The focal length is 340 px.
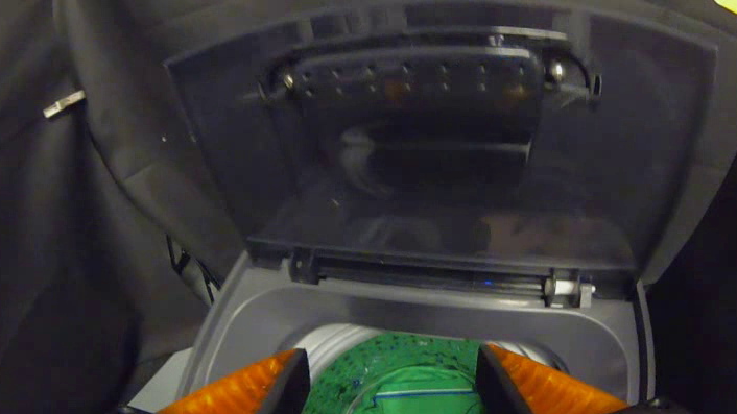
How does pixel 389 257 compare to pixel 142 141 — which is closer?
pixel 389 257

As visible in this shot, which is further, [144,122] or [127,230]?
[127,230]

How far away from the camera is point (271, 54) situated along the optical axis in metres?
0.18

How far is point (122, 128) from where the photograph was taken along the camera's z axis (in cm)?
64.6

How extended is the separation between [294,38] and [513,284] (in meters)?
0.25

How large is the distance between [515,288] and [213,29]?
2.087 feet

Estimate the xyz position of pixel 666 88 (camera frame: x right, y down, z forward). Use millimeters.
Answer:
(172, -85, 131)

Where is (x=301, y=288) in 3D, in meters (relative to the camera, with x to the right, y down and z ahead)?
(-0.057, 0.077, 0.273)

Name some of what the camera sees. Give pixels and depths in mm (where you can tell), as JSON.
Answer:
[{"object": "translucent grey hinged lid", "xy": [437, 146]}, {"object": "grey top-loading washing machine", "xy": [261, 317], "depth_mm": 277}]

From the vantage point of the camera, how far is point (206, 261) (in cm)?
94.5

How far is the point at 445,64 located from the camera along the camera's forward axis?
0.521 feet

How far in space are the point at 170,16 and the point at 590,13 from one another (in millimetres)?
668

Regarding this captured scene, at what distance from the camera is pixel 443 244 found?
0.25 metres

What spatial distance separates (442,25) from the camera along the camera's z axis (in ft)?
0.49

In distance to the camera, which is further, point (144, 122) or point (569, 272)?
point (144, 122)

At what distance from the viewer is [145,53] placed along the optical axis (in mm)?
521

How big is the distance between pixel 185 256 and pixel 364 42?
996 mm

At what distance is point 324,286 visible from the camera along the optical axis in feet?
0.89
